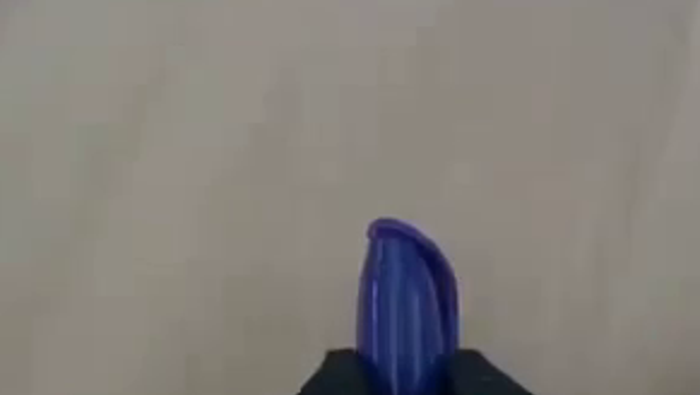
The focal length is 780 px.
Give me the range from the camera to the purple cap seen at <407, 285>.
I'd estimate 10.3 cm.
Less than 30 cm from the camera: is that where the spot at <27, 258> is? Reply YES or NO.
YES
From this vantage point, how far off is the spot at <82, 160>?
Roughly 14.9 cm.
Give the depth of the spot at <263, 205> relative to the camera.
13.9 cm, roughly.
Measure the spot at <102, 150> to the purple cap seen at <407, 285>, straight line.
The distance is about 7.5 cm.
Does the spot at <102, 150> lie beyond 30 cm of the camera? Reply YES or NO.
NO
